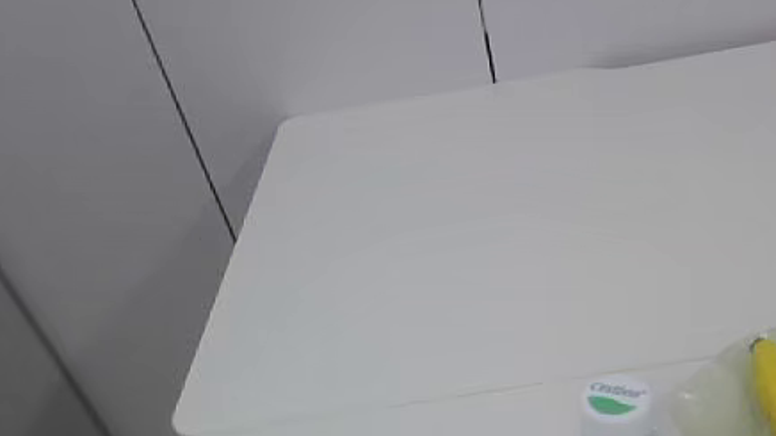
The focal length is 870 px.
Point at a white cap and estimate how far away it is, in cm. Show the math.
Pixel: (614, 399)
Endpoints: (582, 411), (650, 411)
Apparent size = 650 - 582 = 68 px
Physical size ≈ 2.7 cm
Distance from the camera = focal length × physical size / apparent size = 870 × 2.7 / 68 = 34.5 cm
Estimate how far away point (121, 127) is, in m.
1.120
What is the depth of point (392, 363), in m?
0.682
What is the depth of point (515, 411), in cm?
61.8
